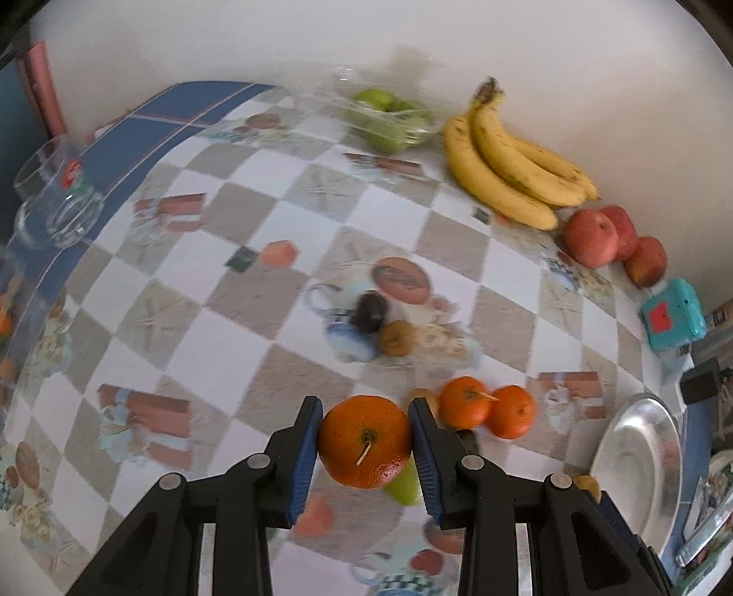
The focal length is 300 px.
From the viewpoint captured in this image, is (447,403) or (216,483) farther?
(447,403)

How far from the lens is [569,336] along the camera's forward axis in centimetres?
25.0

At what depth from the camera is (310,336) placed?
0.215m

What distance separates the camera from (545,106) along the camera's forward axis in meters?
0.293

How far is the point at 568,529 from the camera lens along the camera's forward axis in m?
0.041

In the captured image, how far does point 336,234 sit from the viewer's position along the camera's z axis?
26.0cm

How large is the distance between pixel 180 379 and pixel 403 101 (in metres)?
0.410

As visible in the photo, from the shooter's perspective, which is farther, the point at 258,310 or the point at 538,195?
the point at 538,195

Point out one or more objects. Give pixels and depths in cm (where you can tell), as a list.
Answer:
- checked tablecloth (170,319): 20.2 cm
- glass mug (58,201)

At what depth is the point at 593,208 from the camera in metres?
0.344

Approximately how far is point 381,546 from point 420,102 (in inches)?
19.03

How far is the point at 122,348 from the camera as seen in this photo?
18.3cm

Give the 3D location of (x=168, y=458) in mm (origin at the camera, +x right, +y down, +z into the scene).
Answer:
(-138, 108, 154)

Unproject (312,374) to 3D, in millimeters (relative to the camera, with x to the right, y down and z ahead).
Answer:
(-38, 53, 202)

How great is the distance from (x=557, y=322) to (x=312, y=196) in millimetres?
267

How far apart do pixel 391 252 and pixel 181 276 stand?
0.183m

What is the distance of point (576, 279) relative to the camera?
288 mm

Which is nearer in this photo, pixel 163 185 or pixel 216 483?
pixel 216 483
